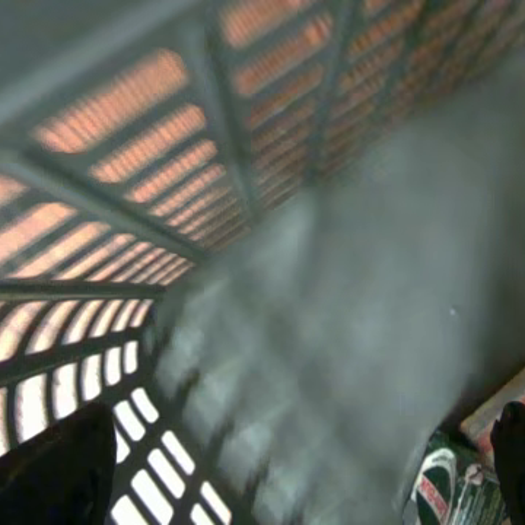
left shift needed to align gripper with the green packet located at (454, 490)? no
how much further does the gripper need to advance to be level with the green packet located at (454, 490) The remaining forward travel before the fingers are even with the green packet located at (454, 490) is 0.115m.
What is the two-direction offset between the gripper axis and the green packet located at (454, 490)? The in-plane displacement from the gripper axis to the green packet located at (454, 490) amounts to 0.088m right and 0.163m down.
